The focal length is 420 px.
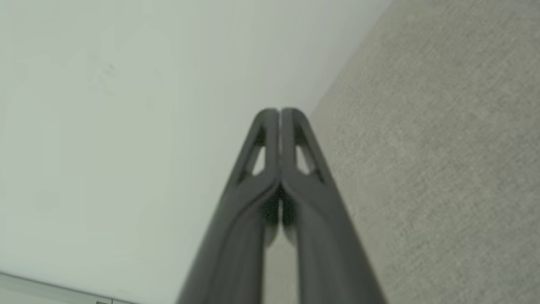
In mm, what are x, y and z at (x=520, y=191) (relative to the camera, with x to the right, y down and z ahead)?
(106, 17, 177)

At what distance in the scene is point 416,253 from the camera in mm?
224

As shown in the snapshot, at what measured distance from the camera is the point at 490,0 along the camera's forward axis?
0.23 m

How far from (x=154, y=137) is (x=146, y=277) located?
403mm

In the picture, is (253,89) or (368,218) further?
(253,89)

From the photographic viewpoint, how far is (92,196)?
0.79 metres

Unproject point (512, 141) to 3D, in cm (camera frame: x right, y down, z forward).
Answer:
(11.0, -0.5, 18.8)

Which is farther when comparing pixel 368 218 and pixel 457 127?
pixel 368 218

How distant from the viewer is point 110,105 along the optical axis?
2.170ft

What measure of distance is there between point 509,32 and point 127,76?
0.55 metres

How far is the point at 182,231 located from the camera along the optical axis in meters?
0.86

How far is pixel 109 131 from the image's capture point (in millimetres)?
694

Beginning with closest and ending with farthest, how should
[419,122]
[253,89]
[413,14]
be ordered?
[419,122] < [413,14] < [253,89]

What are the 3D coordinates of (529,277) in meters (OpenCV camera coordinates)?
(0.100, 0.048, 0.164)

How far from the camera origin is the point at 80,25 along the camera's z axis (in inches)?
22.03

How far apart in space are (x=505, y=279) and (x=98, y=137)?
65.6 cm

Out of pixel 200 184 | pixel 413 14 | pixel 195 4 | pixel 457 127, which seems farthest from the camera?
pixel 200 184

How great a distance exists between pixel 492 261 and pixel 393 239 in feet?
0.22

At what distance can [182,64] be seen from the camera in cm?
61.8

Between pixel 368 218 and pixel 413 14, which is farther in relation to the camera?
pixel 413 14

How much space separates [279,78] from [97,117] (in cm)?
30.3

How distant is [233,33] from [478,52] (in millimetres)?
413

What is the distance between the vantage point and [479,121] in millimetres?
210
